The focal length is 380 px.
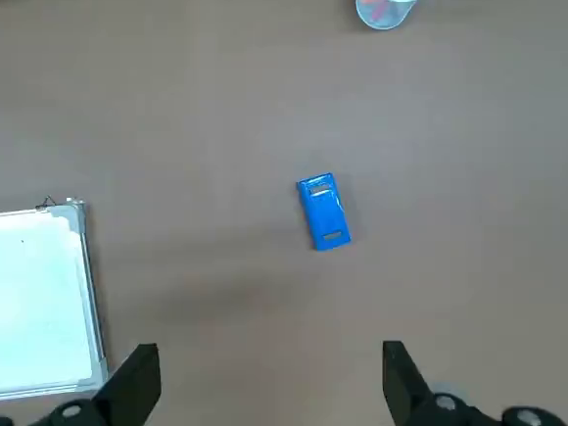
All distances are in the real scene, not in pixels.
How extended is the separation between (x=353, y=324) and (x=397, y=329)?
71 millimetres

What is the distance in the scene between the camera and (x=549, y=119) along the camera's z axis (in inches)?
22.37

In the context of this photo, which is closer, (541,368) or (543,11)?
(543,11)

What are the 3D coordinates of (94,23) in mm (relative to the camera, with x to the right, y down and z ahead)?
(-286, -288, 576)

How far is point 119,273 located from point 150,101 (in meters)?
0.273

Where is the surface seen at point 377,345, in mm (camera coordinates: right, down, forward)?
(150, 211, 602)

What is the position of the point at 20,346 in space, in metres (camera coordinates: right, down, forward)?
(-0.415, 0.210, 0.605)

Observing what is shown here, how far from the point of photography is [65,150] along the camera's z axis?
591 millimetres

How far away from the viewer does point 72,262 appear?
1.942 feet

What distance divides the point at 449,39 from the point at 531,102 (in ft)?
0.524

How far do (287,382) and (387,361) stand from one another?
0.530 meters

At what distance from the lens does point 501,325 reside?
59.4cm

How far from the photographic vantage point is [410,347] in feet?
1.970

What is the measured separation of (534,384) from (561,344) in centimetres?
7.9

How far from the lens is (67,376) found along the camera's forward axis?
606 mm

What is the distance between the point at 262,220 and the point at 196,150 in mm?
149

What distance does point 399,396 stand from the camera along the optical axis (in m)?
0.115

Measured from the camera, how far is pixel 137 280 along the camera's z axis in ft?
1.980

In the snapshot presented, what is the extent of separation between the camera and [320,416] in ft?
2.010
